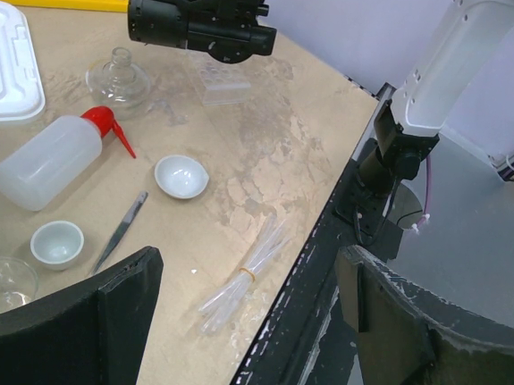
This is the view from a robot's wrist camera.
**remaining end effector advance to the squeeze bottle? Roughly is fine.**
0.19 meters

**remaining end effector advance to the red cap? Roughly is fine.**
0.29 meters

**remaining end effector advance to the tiny white bowl seen at [181, 173]? Roughly is fine.**
0.26 meters

**What's the left-right separation from the fingertips to the red cap? Roughly is fine.**
Left by 0.20 meters

**How far do the fingertips need to slide left or right to match up with the squeeze bottle? Roughly is fine.**
Left by 0.23 meters

**Does the end effector need a leftward or rightward shift to align with the tiny white bowl seen at [181, 173]?**
Left

